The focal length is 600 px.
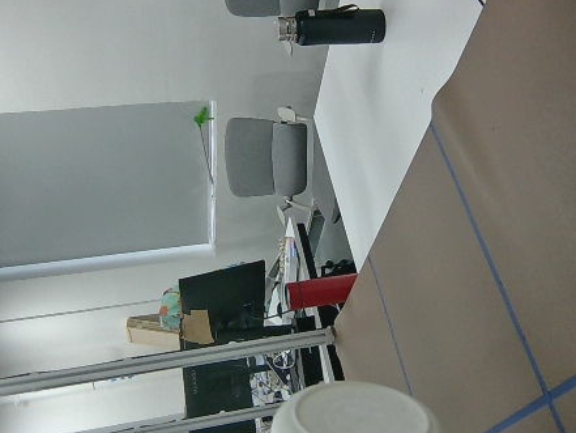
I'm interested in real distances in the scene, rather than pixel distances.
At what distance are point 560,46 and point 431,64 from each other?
0.51 metres

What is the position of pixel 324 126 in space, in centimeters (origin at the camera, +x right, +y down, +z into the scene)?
(10.8, -26.6, 176.5)

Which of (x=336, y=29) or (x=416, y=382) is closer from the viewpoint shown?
(x=416, y=382)

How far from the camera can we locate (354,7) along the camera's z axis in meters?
1.24

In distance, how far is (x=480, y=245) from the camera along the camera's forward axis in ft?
2.51

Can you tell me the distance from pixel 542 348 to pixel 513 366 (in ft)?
0.23

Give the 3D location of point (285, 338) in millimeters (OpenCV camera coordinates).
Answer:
(-6, 292, 1469)

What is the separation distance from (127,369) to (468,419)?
2.765ft

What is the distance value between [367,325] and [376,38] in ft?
1.96

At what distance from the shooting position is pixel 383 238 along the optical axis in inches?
43.51

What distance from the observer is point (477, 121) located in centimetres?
73.0

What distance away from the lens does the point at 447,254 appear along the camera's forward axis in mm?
856

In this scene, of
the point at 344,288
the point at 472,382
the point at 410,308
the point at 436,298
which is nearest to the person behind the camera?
the point at 472,382

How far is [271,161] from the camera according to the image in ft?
10.55

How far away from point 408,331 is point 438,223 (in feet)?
0.82

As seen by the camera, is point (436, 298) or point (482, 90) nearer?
point (482, 90)

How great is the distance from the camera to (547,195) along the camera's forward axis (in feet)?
2.01

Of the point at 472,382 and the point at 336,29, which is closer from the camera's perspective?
the point at 472,382

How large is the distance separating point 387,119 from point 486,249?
0.59m

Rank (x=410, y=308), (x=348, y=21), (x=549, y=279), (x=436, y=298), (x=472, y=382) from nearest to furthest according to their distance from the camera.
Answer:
(x=549, y=279), (x=472, y=382), (x=436, y=298), (x=410, y=308), (x=348, y=21)

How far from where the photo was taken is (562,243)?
0.60m

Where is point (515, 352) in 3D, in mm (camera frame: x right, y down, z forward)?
(270, 162, 713)

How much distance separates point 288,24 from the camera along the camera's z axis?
1.22 metres
